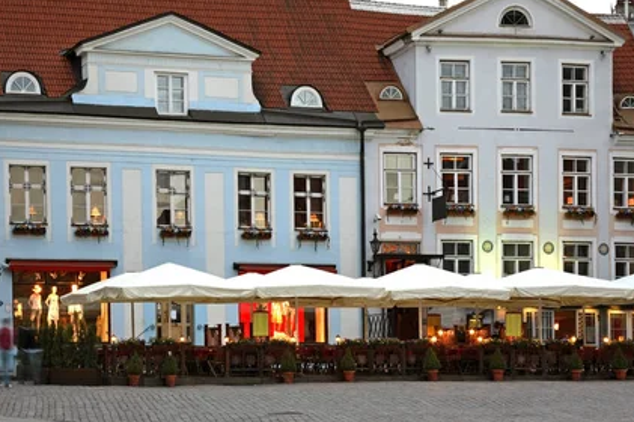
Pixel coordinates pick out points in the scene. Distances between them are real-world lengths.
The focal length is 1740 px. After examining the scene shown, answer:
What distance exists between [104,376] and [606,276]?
63.4 feet

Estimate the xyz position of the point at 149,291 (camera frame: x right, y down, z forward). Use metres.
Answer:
(-3.55, 1.71, 37.02)

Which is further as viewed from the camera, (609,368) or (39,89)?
(39,89)

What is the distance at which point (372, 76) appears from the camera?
5134 centimetres

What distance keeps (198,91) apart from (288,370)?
13103 mm

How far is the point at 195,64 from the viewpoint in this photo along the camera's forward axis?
47.9 meters

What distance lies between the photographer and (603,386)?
34.9 m

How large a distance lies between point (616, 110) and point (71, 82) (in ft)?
54.3

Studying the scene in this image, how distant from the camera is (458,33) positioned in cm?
5008

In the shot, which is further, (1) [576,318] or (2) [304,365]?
(1) [576,318]

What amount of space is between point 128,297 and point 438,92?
52.2 feet

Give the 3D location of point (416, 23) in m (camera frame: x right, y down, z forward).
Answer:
(3.06, -5.77, 53.45)

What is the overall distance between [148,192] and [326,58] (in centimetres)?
770

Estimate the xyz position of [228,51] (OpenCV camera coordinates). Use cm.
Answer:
(-246, -441, 4822)

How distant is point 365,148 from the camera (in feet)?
162

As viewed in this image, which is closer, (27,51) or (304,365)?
(304,365)

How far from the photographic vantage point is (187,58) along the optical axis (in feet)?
157

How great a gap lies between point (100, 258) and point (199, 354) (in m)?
9.73

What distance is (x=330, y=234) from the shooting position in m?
48.6

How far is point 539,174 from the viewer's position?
50.6 metres

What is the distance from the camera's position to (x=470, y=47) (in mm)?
50370
